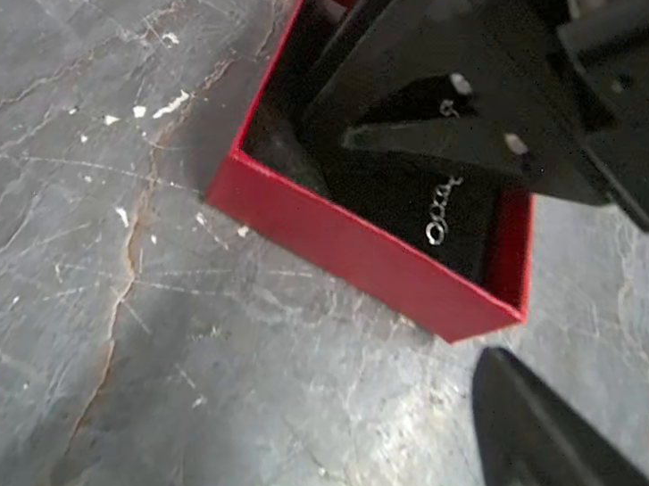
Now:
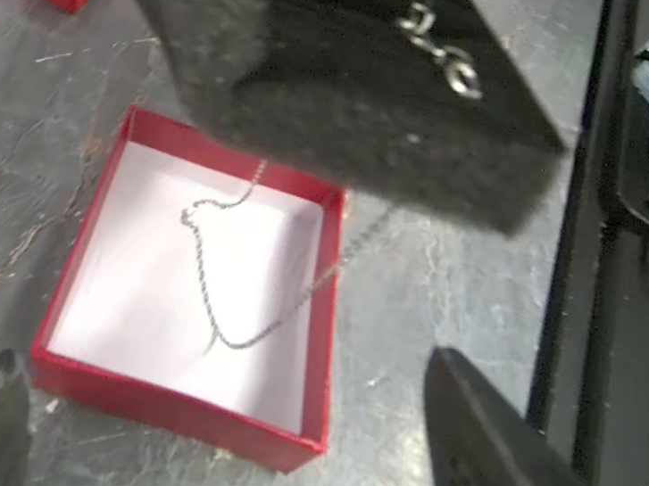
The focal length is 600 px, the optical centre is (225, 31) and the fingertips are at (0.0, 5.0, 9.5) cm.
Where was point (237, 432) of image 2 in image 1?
[429, 290]
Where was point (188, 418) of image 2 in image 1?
[380, 271]
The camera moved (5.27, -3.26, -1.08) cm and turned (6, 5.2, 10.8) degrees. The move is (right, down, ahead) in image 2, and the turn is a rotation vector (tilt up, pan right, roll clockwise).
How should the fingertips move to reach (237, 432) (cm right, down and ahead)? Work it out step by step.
In image 1: (429, 290)
Lens distortion: small
With the camera's turn undone = (429, 290) rotated by (-6, -5.2, -10.8) degrees = (430, 319)
Shift in x = 430 − 237 = 193 px
Pixels from centre = 430 − 225 = 205 px
Depth = (focal length × move right − pixels from centre × move ahead) / shift = (600 × 5.27 − 205 × (-1.08)) / 193 = (3162 − (-221.4)) / 193 = 3383.4 / 193 = 17.5 cm
Right of the camera ≈ 0.3 cm
Down from the camera ≈ 11.0 cm
From the fingertips = (right, down, depth) − fingertips = (0.3, 11.0, 17.5) − (0.0, 5.0, 9.5) = (0.3, 6.0, 8.0) cm
Would the fingertips close on that exact spot? no
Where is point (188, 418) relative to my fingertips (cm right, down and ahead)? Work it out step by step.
In image 1: (380, 271)
Lens distortion: small
With the camera's turn undone = (380, 271) rotated by (-6, -5.2, -10.8) degrees = (378, 311)
Shift in x = 378 − 188 = 190 px
Pixels from centre = 378 − 225 = 153 px
Depth = (focal length × move right − pixels from centre × move ahead) / shift = (600 × 5.27 − 153 × (-1.08)) / 190 = (3162 − (-165.24)) / 190 = 3327.24 / 190 = 17.5 cm
Right of the camera ≈ -1.1 cm
Down from the camera ≈ 10.6 cm
From the fingertips = (right, down, depth) − fingertips = (-1.1, 10.6, 17.5) − (0.0, 5.0, 9.5) = (-1.1, 5.6, 8.0) cm
Would the fingertips close on that exact spot? no
